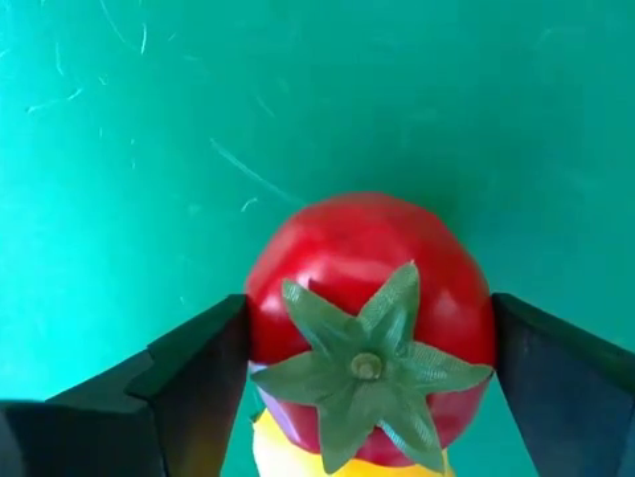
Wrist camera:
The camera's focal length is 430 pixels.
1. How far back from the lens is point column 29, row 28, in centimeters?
12.8cm.
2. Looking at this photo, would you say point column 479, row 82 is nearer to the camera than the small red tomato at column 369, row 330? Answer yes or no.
No.
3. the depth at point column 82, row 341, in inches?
6.8in.
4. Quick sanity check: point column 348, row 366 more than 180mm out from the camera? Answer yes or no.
No.
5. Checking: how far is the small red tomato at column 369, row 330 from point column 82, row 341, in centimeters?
14.0cm.
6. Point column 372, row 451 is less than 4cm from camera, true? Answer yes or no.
No.
